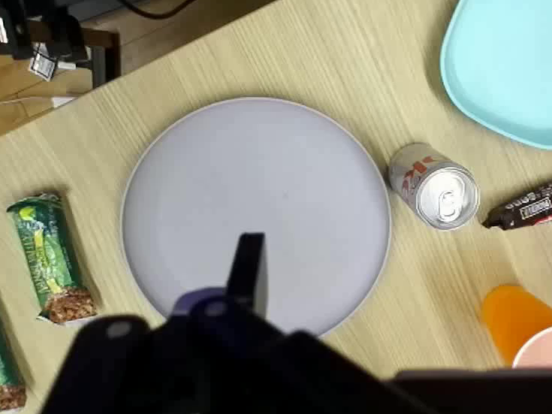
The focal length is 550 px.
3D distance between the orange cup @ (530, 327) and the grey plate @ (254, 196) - 29 centimeters
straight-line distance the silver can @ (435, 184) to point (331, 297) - 19 centimeters
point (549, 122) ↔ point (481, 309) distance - 21 centimeters
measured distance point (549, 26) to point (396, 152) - 19 centimeters
